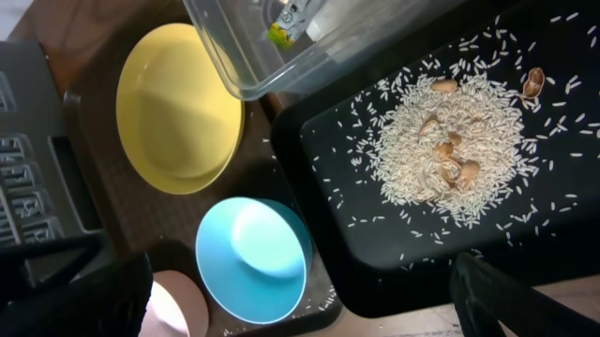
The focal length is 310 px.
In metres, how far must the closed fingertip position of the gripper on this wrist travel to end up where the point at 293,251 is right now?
0.217

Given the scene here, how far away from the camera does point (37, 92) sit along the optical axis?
1.419 feet

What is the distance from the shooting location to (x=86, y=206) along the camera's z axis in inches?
16.58

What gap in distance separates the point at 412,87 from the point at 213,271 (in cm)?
25.6

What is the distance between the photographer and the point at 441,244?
25.0 centimetres

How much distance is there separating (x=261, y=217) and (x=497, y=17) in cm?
26.3

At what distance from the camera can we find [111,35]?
389 mm

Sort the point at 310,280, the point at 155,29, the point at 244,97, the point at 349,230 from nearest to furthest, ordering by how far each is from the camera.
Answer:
the point at 244,97 → the point at 349,230 → the point at 310,280 → the point at 155,29

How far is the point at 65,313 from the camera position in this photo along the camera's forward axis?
6.2 cm

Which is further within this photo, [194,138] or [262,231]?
[194,138]

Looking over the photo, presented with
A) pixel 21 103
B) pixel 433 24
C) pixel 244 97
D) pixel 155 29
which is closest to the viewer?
pixel 244 97

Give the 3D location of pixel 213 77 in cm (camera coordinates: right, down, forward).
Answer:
(-8.8, -9.5, 31.9)

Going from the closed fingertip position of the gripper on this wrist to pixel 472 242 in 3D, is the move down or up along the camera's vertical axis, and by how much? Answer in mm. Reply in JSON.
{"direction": "down", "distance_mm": 25}

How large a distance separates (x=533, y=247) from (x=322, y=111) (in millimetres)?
196

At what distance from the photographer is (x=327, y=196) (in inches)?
11.32

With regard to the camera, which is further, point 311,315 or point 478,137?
point 311,315

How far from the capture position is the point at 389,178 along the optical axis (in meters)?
0.261

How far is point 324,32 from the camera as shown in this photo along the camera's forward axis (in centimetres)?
24.9

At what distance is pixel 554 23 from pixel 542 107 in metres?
0.055

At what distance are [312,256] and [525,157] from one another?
0.191 metres

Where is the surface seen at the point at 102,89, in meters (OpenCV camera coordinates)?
(-0.259, -0.104, 0.402)

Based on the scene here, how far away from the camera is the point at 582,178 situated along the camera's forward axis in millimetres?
206

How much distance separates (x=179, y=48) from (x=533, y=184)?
349mm

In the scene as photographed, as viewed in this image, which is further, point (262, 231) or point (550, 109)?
point (262, 231)

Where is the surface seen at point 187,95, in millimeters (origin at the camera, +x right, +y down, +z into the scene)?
(-123, -81, 340)

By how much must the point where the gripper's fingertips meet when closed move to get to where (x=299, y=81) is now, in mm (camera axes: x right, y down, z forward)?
(2, -100, 137)

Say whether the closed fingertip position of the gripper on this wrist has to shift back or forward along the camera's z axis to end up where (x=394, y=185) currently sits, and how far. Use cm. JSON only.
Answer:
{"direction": "forward", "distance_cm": 16.5}
